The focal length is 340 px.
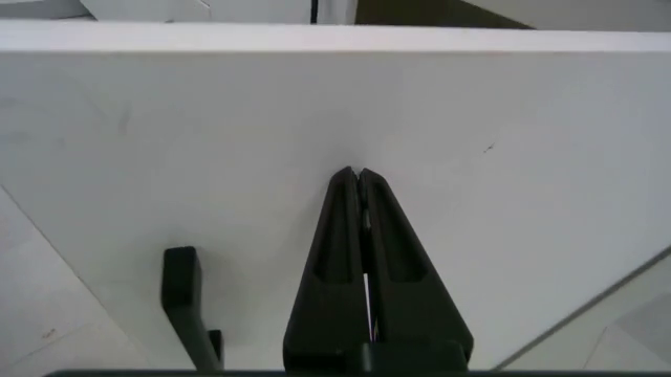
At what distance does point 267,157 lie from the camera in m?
0.107
